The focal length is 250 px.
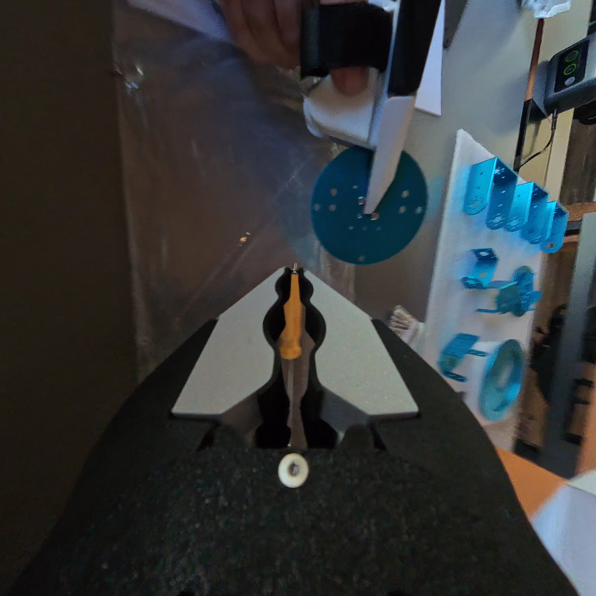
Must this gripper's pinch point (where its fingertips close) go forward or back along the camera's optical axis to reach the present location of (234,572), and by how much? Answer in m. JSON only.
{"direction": "back", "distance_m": 0.114}

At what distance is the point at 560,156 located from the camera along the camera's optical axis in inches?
17.19

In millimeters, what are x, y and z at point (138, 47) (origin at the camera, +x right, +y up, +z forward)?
(-91, 143, 142)

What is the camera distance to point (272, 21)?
0.441 ft

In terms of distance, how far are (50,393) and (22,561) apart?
94mm

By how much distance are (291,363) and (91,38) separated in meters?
0.231

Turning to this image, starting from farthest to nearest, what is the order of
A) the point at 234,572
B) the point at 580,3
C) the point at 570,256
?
the point at 570,256 → the point at 580,3 → the point at 234,572

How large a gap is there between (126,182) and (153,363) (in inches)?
4.32

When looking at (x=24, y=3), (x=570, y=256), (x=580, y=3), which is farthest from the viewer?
(x=570, y=256)

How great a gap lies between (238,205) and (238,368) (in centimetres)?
13.5

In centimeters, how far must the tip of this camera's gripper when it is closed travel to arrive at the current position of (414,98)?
10.7

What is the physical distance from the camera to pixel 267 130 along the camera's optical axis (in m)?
0.182

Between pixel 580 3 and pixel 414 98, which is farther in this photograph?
pixel 580 3

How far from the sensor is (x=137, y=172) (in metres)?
0.147

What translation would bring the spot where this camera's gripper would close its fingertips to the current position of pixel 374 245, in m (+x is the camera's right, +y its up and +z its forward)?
(0.057, 0.023, 0.032)

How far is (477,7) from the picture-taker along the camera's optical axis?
0.943 ft

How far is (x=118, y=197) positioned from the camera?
14.3 cm

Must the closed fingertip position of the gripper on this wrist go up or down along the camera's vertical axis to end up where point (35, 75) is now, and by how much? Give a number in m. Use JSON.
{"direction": "up", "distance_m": 0.094}

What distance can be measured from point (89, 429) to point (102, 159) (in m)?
0.155

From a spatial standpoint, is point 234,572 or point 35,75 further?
point 35,75

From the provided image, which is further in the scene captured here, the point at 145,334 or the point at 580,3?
the point at 580,3

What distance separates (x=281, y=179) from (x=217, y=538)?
0.198m

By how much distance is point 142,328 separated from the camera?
0.154 m

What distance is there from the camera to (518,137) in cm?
35.9

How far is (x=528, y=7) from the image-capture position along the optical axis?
33.7 cm

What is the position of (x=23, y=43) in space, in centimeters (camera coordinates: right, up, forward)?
(-13.2, 12.3, 12.0)

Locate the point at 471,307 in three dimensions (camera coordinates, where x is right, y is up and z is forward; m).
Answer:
(0.230, -0.013, 0.331)
